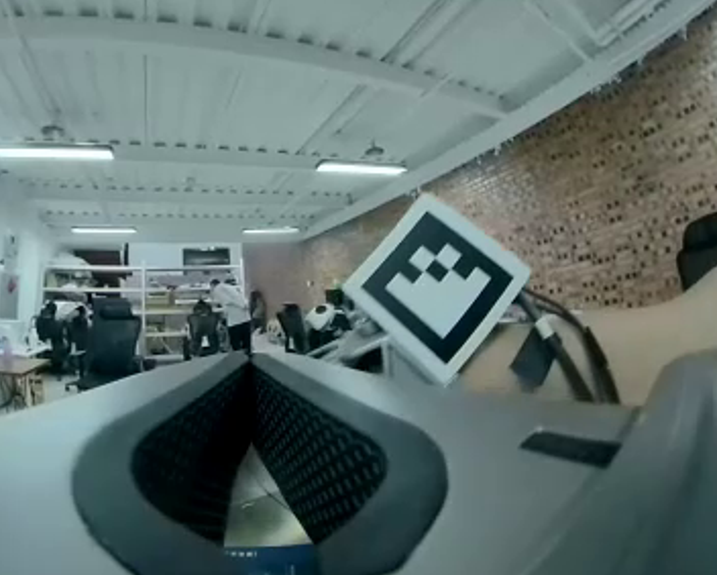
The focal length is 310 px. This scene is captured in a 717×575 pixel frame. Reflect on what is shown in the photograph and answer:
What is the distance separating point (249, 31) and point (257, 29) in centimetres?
6.1

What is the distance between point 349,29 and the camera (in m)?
1.78

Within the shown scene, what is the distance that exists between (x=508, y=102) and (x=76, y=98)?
4781mm

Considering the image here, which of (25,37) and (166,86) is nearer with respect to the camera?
(25,37)

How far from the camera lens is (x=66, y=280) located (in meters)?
3.84

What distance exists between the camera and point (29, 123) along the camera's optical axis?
1.54 meters

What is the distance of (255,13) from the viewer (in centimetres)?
139.3

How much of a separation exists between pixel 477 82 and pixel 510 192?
5.142 ft

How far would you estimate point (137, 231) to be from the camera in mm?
4198

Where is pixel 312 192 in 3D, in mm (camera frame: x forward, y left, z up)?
(4966, 720, 1563)

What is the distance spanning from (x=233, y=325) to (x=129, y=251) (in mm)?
2195

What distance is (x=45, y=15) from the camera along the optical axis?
70.9 centimetres

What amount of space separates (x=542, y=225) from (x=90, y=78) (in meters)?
5.03

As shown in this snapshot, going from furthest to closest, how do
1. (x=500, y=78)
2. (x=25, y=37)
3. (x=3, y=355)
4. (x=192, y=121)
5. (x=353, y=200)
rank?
(x=353, y=200) → (x=500, y=78) → (x=192, y=121) → (x=3, y=355) → (x=25, y=37)

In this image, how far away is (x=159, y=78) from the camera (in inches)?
66.62

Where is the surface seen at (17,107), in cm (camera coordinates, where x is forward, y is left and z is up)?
(127.8, 292.9, 143.7)

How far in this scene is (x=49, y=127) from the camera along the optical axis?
1.33 m

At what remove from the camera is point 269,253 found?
565.8 cm

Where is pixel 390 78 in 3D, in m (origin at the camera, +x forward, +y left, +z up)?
(2.300, -0.372, 1.725)

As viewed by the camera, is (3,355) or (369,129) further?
(369,129)

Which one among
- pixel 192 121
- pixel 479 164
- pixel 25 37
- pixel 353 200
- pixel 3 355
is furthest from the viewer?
pixel 353 200

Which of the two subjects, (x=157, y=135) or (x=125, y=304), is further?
(x=125, y=304)

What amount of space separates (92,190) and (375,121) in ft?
13.58
